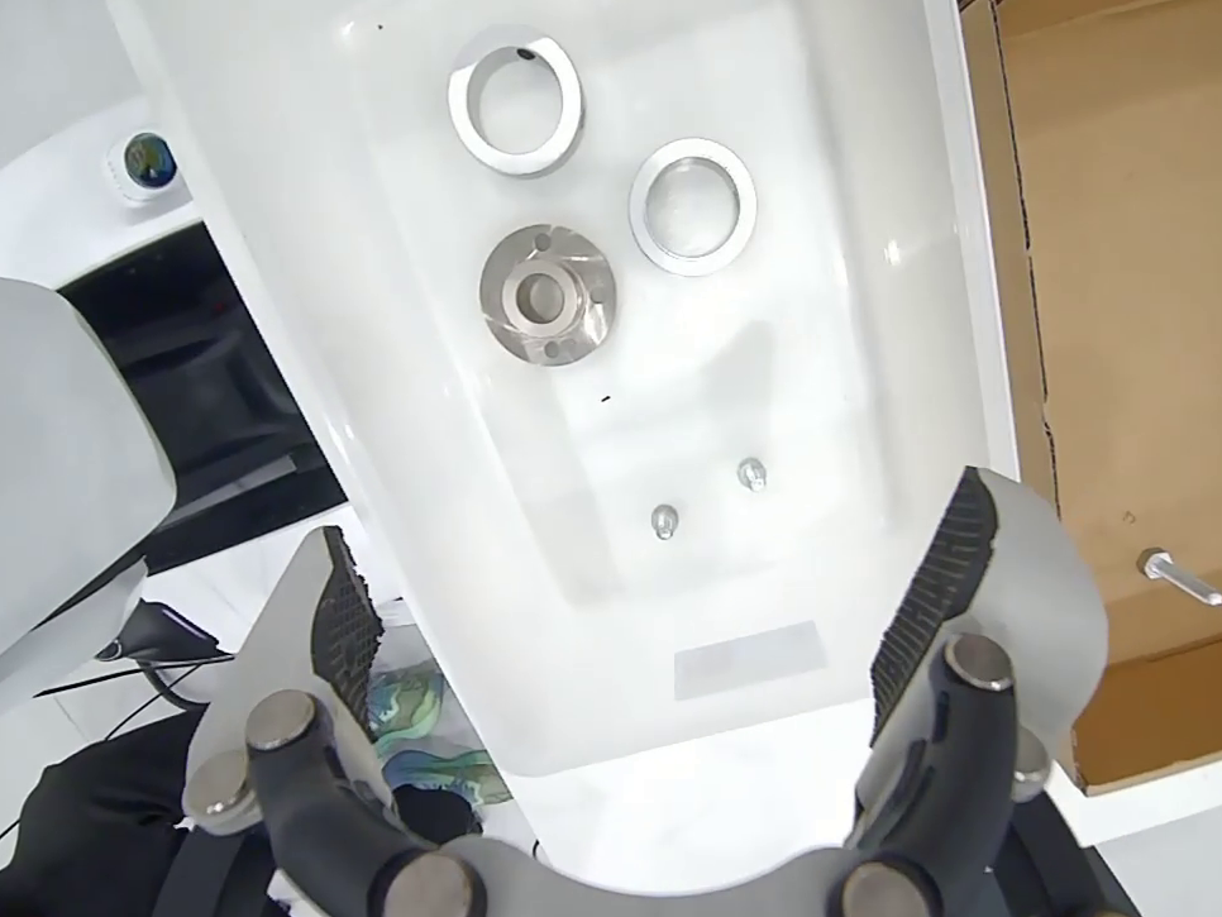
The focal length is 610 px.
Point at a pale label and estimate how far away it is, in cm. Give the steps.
Pixel: (748, 658)
Edges: (674, 678), (821, 643)
Apparent size = sqrt((821 - 674)**2 + (678 - 643)**2) = 151 px
True size ~ 6.0 cm
Depth = focal length * true size / apparent size = 610 * 6.0 / 151 = 24.2 cm
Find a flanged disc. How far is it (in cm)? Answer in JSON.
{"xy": [548, 295], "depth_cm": 23.9}
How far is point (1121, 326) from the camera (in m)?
0.25
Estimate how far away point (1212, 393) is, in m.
0.26
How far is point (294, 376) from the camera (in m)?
0.18
